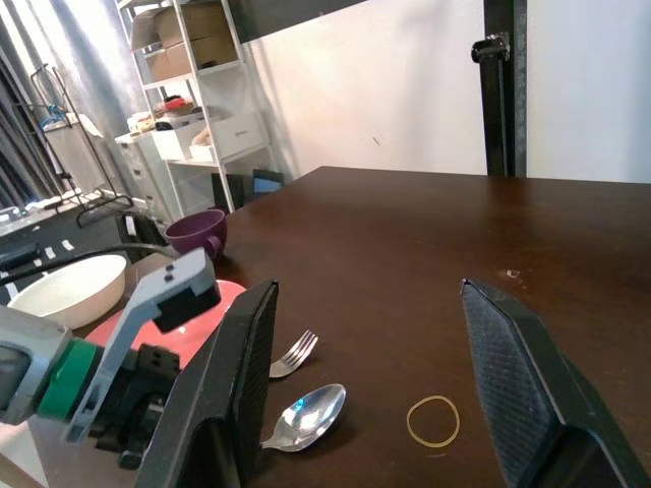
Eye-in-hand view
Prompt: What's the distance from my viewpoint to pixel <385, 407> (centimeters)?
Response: 31.9

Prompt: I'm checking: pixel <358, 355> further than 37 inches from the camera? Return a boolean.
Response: False

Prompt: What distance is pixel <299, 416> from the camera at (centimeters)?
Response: 31.8

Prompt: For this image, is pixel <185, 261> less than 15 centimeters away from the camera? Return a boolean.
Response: False

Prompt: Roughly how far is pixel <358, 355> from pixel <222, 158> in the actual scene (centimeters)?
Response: 131.6

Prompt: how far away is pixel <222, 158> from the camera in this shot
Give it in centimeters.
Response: 155.5

